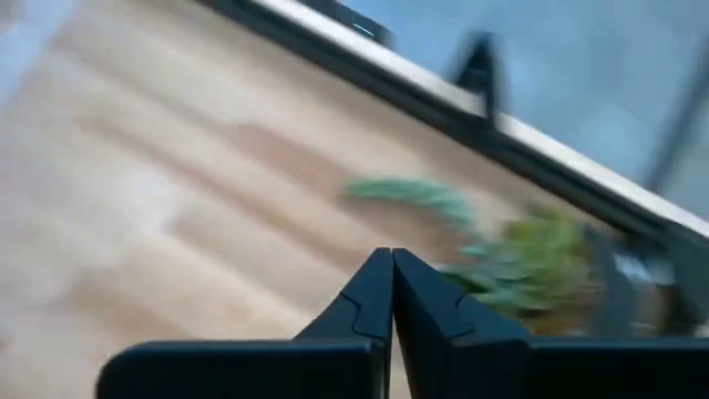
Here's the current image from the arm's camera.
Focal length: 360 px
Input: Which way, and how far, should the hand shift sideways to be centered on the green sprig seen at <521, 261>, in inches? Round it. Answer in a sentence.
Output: The left/right displacement of the green sprig seen at <521, 261> relative to the tool tip is 4 inches to the right.
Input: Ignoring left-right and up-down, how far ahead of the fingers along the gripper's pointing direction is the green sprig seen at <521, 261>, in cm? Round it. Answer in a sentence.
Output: Ignoring sideways offset, the green sprig seen at <521, 261> is ahead of the fingertips along the tool axis by 11 centimetres.
